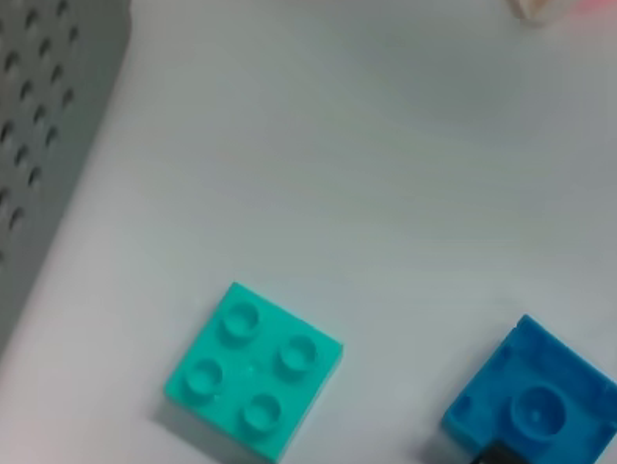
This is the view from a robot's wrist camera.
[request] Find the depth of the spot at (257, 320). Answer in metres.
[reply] 0.225 metres
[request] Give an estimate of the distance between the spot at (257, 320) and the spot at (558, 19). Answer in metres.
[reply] 0.125 metres
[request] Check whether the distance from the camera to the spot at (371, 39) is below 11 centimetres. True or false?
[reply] false
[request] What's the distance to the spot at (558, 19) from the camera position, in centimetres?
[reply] 27.0 centimetres
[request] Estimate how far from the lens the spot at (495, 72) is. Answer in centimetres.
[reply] 26.4 centimetres
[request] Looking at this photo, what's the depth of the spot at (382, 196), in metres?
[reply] 0.250 metres
